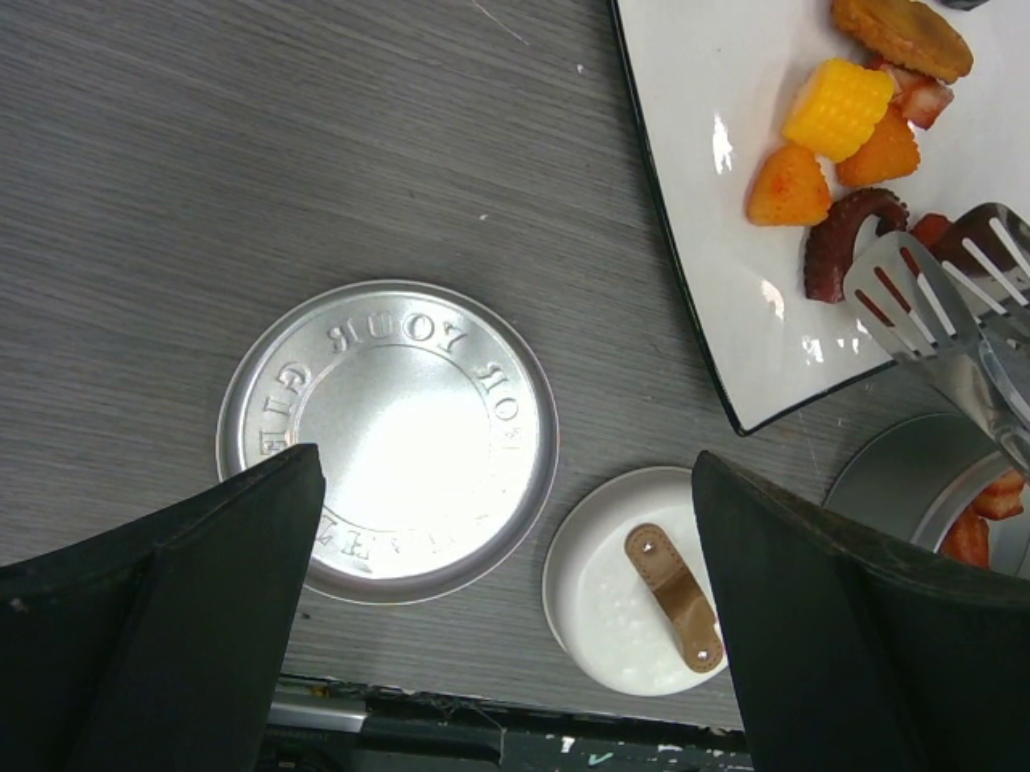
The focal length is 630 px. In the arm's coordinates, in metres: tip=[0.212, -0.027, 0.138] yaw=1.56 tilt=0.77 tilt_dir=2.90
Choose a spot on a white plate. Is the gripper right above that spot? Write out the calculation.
White plate: pixel (716, 68)
Spot straight below the gripper: (444, 388)
Gap right in the picture ≈ 0.111 m
Gap up in the picture ≈ 0.134 m
Picture right, in the arm's axes = (cos(yaw), sin(yaw)) = (cos(1.56), sin(1.56)) = (0.011, 1.000)
Picture up, in the arm's axes = (-sin(yaw), cos(yaw)) = (-1.000, 0.011)
Move = gap right * picture right + gap up * picture up = 0.111 * (0.011, 1.000) + 0.134 * (-1.000, 0.011) = (-0.133, 0.112) m
New position = tip + move = (0.212, -0.027) + (-0.133, 0.112) = (0.079, 0.085) m
Length of the move = sqrt((-0.133)^2 + 0.112^2) = 0.174 m
Lined up (within 0.02 m)? 0.174 >= 0.02, so no
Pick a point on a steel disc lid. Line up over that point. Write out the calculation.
Steel disc lid: pixel (424, 401)
Spot straight below the gripper: (444, 388)
Gap right in the picture ≈ -0.009 m
Gap up in the picture ≈ -0.005 m
Picture right, in the arm's axes = (cos(yaw), sin(yaw)) = (cos(1.56), sin(1.56)) = (0.011, 1.000)
Picture up, in the arm's axes = (-sin(yaw), cos(yaw)) = (-1.000, 0.011)
Move = gap right * picture right + gap up * picture up = -0.009 * (0.011, 1.000) + (-0.005) * (-1.000, 0.011) = (0.005, -0.009) m
New position = tip + move = (0.212, -0.027) + (0.005, -0.009) = (0.217, -0.036) m
Length of the move = sqrt(0.005^2 + (-0.009)^2) = 0.010 m
Lined up before the move (within 0.02 m)? 0.010 < 0.02, so yes
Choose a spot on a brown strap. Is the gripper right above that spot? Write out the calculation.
Brown strap: pixel (652, 554)
Spot straight below the gripper: (444, 388)
Gap right in the picture ≈ 0.087 m
Gap up in the picture ≈ -0.071 m
Picture right, in the arm's axes = (cos(yaw), sin(yaw)) = (cos(1.56), sin(1.56)) = (0.011, 1.000)
Picture up, in the arm's axes = (-sin(yaw), cos(yaw)) = (-1.000, 0.011)
Move = gap right * picture right + gap up * picture up = 0.087 * (0.011, 1.000) + (-0.071) * (-1.000, 0.011) = (0.072, 0.086) m
New position = tip + move = (0.212, -0.027) + (0.072, 0.086) = (0.284, 0.059) m
Length of the move = sqrt(0.072^2 + 0.086^2) = 0.112 m
Lined up (within 0.02 m)? 0.112 >= 0.02, so no
